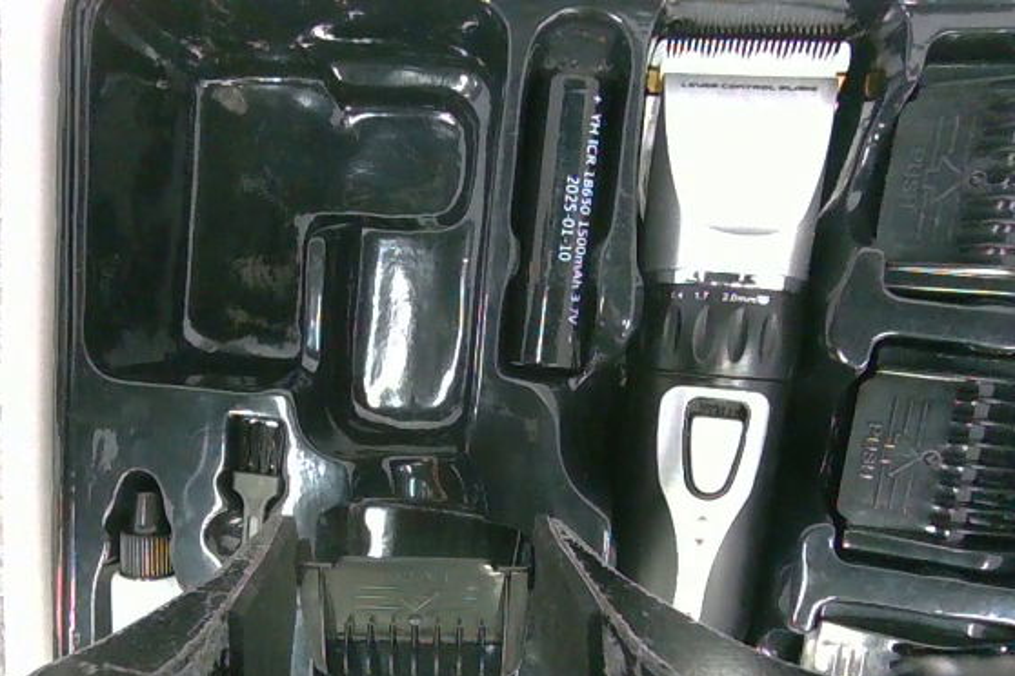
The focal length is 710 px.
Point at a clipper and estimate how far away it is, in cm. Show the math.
Pixel: (737, 126)
Edge pixels: (644, 311), (800, 338)
Span in pixels = √((800 − 644)² + (338 − 311)²) = 158 px
Actual span ≈ 3.5 cm
Distance = focal length × actual span ÷ span in pixels = 710 × 3.5 ÷ 158 = 15.7 cm
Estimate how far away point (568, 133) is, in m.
0.159
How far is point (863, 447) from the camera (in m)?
0.160
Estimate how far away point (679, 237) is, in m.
0.160
